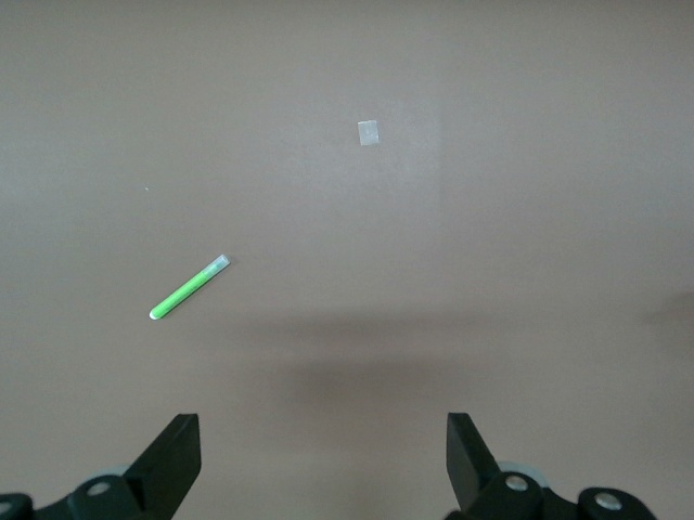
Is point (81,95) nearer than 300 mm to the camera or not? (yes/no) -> no
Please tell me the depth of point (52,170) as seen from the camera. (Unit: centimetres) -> 55.7 cm
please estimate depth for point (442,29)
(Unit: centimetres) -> 51.4 cm
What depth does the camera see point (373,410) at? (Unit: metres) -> 0.575 m
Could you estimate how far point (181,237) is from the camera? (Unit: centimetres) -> 56.0 cm
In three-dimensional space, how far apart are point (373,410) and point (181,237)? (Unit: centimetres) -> 34.9 cm
